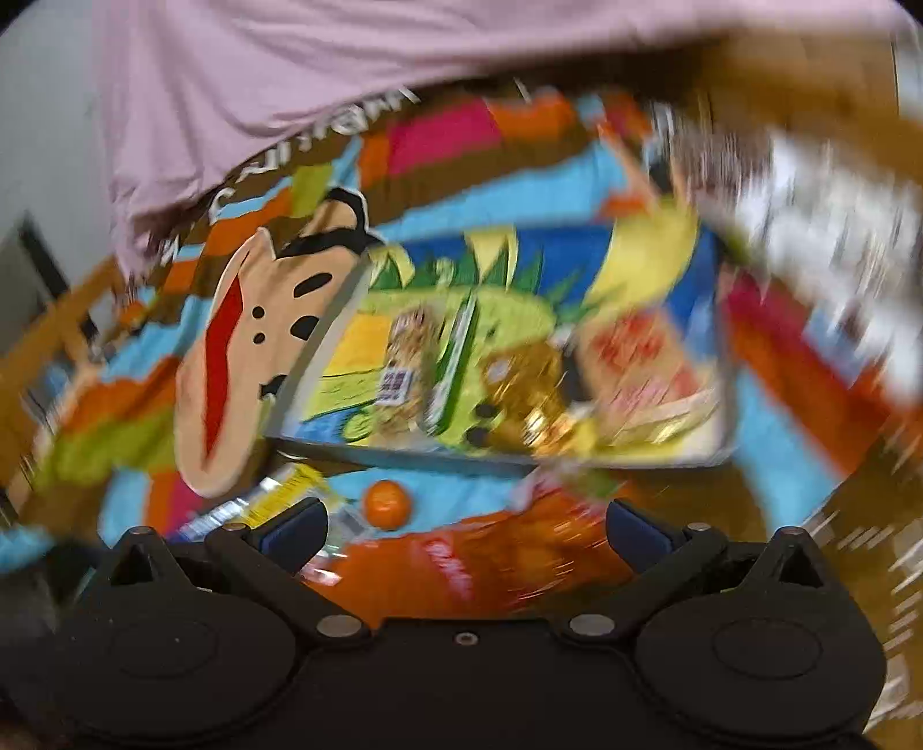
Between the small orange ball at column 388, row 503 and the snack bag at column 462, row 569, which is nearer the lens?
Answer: The snack bag
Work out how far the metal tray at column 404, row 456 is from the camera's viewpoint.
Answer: 11 inches
